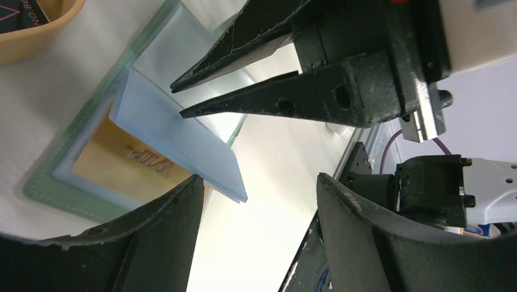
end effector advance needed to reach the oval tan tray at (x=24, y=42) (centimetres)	1.9
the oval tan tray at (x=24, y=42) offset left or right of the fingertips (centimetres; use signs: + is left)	9.3
